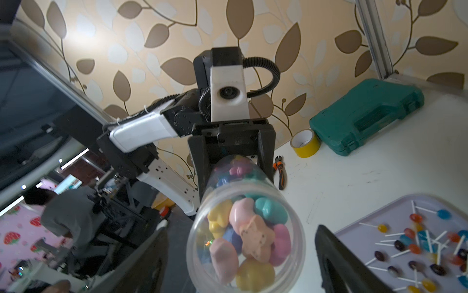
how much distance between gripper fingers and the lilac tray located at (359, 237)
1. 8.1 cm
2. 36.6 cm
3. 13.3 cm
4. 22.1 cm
2.
